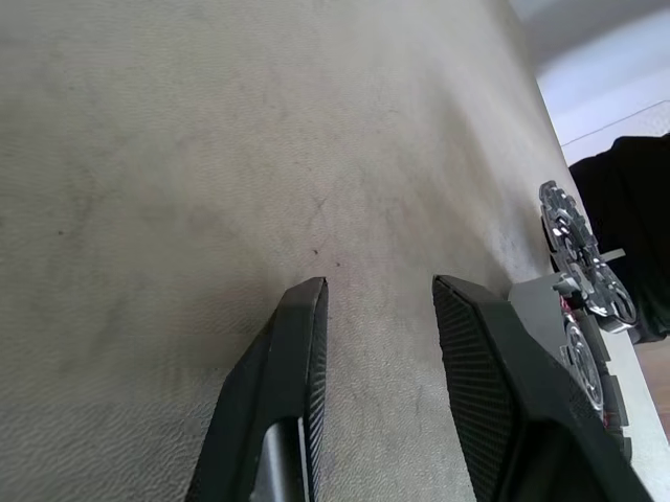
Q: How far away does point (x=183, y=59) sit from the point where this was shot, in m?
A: 0.106
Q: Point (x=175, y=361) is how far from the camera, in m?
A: 0.080
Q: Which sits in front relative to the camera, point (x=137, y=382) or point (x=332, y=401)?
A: point (x=137, y=382)
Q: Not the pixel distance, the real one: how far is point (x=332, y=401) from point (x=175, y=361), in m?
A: 0.042
